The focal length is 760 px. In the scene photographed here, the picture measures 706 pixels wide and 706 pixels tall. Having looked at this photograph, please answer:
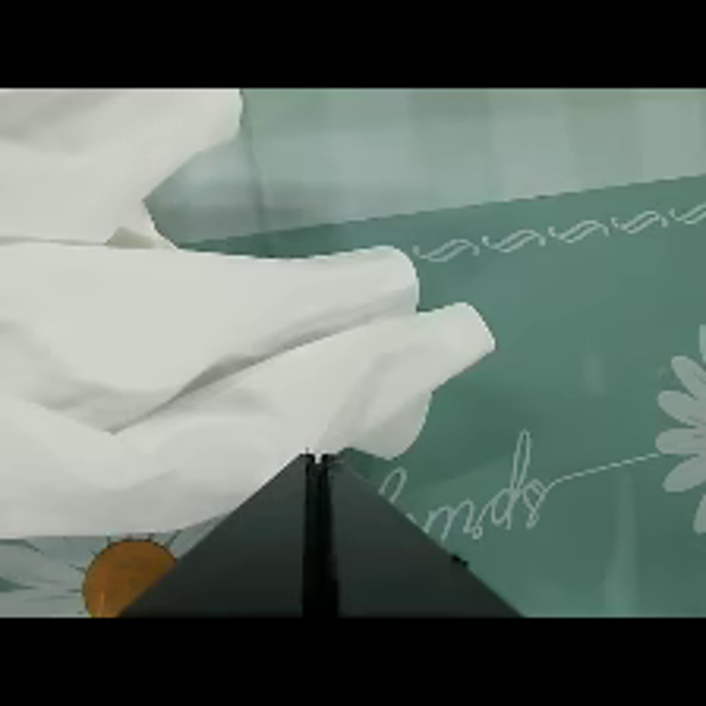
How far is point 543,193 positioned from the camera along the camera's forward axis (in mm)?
359

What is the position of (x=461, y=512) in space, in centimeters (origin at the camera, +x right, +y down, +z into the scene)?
(6.0, 6.6, 34.1)

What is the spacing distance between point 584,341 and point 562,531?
9.1 centimetres

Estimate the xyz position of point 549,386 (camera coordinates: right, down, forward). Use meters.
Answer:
(0.104, 0.010, 0.358)

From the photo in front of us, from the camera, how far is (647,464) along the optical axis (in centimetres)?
37.3

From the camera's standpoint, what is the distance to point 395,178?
33.6 centimetres

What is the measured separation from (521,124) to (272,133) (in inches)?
4.73

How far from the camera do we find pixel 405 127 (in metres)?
0.336

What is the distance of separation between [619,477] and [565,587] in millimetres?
59

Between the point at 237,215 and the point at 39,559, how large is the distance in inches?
6.17

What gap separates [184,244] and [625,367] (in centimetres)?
21.9

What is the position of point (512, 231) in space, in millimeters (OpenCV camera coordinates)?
(85, -63, 354)

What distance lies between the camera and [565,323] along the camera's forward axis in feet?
1.186

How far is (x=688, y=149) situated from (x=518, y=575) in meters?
0.229

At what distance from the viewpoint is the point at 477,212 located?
13.72 inches

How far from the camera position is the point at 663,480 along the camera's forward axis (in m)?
0.375

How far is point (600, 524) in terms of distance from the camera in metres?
0.363

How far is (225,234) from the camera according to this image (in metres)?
0.314
